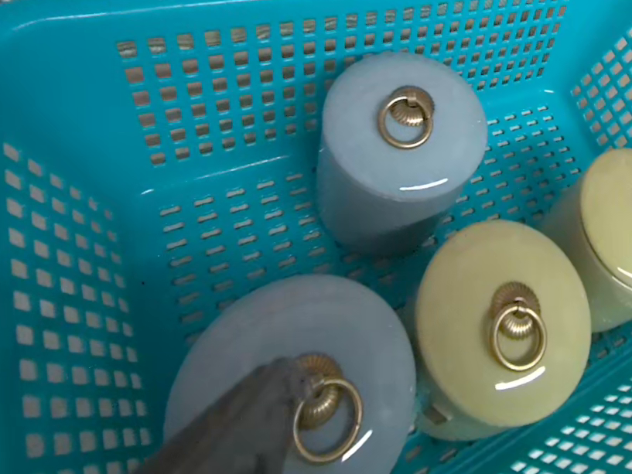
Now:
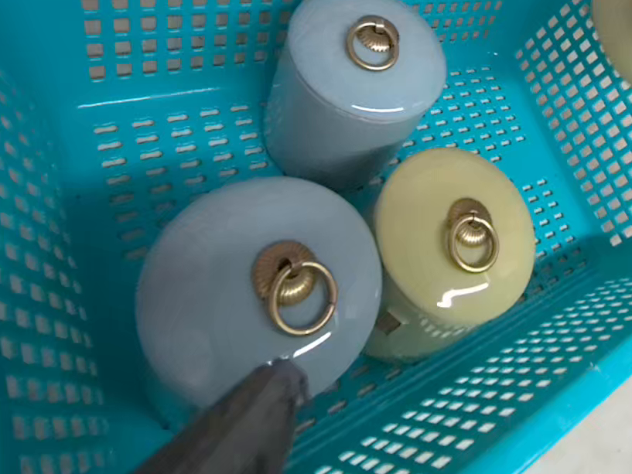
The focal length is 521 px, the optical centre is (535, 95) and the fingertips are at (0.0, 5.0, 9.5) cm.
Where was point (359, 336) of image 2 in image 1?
[397, 438]
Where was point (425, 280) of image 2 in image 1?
[466, 380]
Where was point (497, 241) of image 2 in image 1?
[546, 330]
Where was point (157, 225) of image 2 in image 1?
[214, 307]
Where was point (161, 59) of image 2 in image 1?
[215, 139]
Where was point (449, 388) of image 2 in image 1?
[522, 464]
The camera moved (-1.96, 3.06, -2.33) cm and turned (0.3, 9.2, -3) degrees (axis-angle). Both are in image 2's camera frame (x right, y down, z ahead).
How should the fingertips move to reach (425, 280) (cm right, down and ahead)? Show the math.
In image 1: (466, 380)
Lens distortion: small
With the camera's turn undone = (466, 380) rotated by (-0.3, -9.2, 3) degrees = (362, 388)
Shift in y = 388 - 280 = 108 px
Pixels from centre = 388 - 95 = 293 px
Depth = (focal length * move down - pixels from centre * move ahead) / shift = (521 * 3.06 - 293 * (-2.33)) / 108 = (1594.26 - (-682.69)) / 108 = 2276.95 / 108 = 21.1 cm
Right of the camera: about -4.4 cm
Down from the camera: about 7.0 cm
From the fingertips = (right, down, depth) - fingertips = (-4.4, 7.0, 21.1) - (0.0, 5.0, 9.5) = (-4.4, 2.0, 11.6) cm
Between the fingers? no
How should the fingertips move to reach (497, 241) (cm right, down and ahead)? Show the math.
In image 1: (546, 330)
Lens distortion: small
With the camera's turn undone = (546, 330) rotated by (-0.3, -9.2, 3) degrees = (449, 334)
Shift in y = 334 - 241 = 93 px
Pixels from centre = 334 - 95 = 239 px
Depth = (focal length * move down - pixels from centre * move ahead) / shift = (521 * 3.06 - 239 * (-2.33)) / 93 = (1594.26 - (-556.87)) / 93 = 2151.13 / 93 = 23.1 cm
Right of the camera: about -1.7 cm
Down from the camera: about 6.1 cm
From the fingertips = (right, down, depth) - fingertips = (-1.7, 6.1, 23.1) - (0.0, 5.0, 9.5) = (-1.7, 1.1, 13.6) cm
Between the fingers? no
